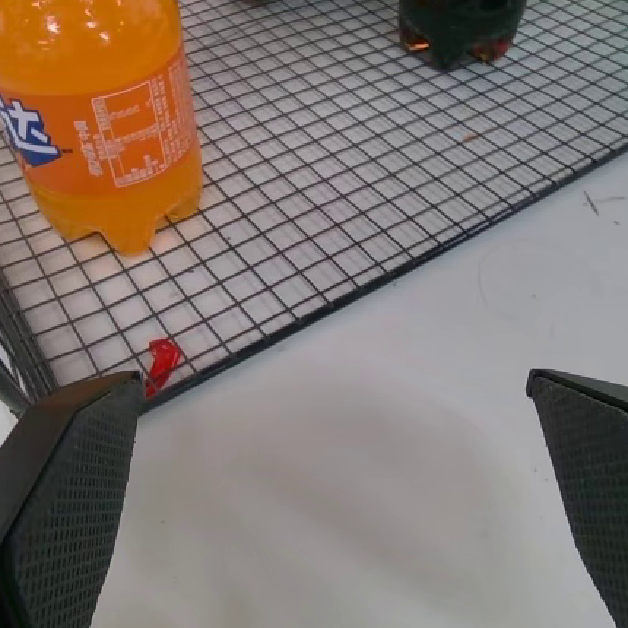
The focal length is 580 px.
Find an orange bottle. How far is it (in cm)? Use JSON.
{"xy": [81, 60], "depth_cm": 15.9}
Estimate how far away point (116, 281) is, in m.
0.212
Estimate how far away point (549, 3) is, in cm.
32.8
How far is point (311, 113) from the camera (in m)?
0.267
